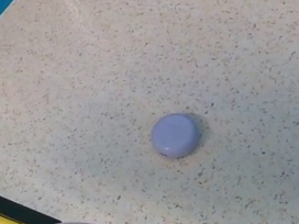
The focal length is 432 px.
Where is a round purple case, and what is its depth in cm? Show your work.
Pixel: (177, 135)
Edges: (151, 136), (200, 136)
Apparent size = 200 − 151 = 49 px
Real size ≈ 5.0 cm
Depth = focal length × real size ÷ apparent size = 432 × 5.0 ÷ 49 = 44.1 cm
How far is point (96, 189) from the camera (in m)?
0.461
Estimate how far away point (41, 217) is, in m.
0.133
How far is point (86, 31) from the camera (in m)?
0.628
